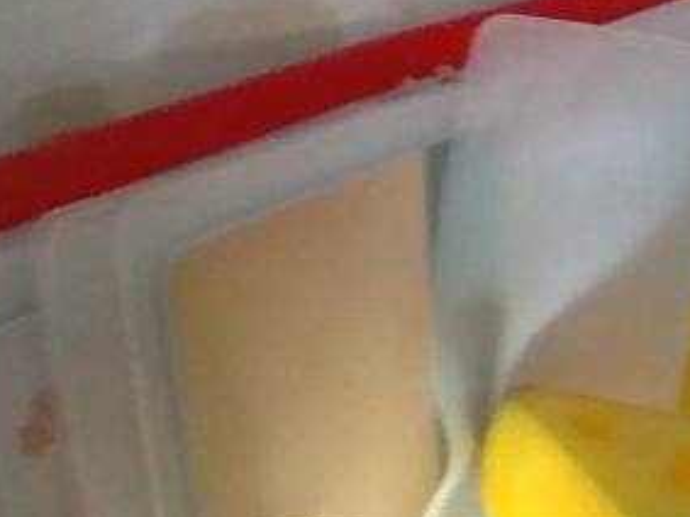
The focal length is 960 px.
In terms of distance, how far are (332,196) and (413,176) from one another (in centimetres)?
1.4

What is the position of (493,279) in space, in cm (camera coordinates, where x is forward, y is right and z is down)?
(11.8, 1.8, 0.2)

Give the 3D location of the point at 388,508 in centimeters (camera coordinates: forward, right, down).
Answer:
(12.2, 0.5, 3.1)

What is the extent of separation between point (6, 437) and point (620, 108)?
2.88 inches

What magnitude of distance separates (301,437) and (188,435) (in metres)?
0.017

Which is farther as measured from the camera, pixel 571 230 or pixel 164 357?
pixel 571 230

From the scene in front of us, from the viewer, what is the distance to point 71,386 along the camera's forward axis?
0.082m

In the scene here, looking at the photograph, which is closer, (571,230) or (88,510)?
(88,510)

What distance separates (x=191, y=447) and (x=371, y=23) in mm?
52

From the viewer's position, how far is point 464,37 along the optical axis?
0.117 m

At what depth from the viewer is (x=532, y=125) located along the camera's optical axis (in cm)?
11.1

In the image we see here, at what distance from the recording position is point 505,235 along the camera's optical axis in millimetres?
116

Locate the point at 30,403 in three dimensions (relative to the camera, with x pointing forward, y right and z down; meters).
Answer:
(0.080, -0.026, 0.012)

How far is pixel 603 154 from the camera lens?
0.110m

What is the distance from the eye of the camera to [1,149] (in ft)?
0.274

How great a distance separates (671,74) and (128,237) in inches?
2.46

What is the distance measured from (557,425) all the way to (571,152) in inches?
1.24

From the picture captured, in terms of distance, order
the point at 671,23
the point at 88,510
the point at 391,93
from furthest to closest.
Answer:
the point at 671,23 > the point at 391,93 > the point at 88,510

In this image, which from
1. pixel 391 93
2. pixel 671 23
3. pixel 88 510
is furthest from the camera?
pixel 671 23

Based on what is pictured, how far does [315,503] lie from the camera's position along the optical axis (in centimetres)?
11.1

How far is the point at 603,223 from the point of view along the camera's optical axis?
113 mm

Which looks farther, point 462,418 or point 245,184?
point 462,418

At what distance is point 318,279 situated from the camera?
103 mm
